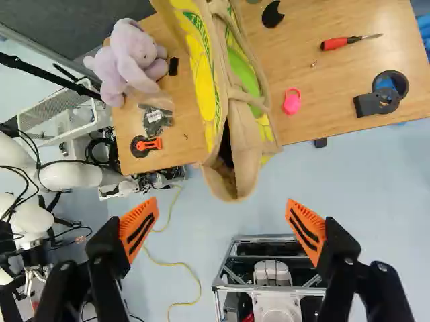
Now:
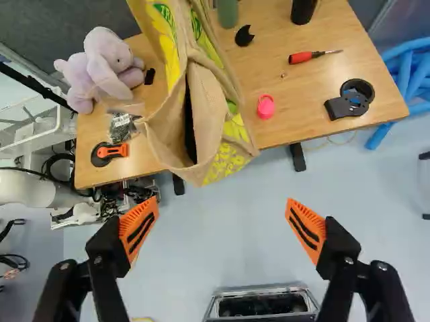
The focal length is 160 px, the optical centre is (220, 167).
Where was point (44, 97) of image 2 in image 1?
[79, 94]
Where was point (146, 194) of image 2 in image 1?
[174, 169]
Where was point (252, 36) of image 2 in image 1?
[282, 16]
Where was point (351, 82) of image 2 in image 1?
[385, 74]
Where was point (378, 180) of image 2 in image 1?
[401, 157]
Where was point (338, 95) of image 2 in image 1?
[369, 90]
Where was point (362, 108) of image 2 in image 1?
[392, 105]
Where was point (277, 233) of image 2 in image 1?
hidden
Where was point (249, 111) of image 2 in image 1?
[275, 106]
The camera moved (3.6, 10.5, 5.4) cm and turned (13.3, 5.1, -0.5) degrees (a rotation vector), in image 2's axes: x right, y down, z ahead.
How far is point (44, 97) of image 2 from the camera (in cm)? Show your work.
Match in image 1: (79, 94)
Lens distortion: too large to triangulate
Depth by eye ≈ 56.3 cm
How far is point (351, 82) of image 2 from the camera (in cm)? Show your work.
Match in image 1: (385, 74)
Lens distortion: too large to triangulate
Depth by eye ≈ 46.5 cm
